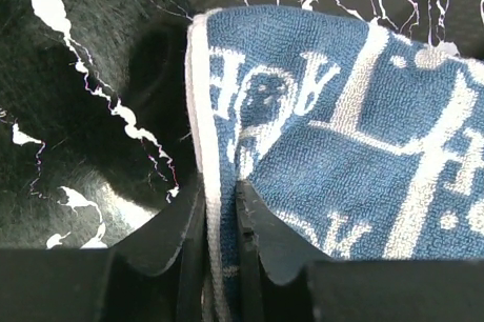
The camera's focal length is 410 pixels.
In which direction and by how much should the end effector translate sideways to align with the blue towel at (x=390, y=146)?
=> Approximately 63 millimeters right.
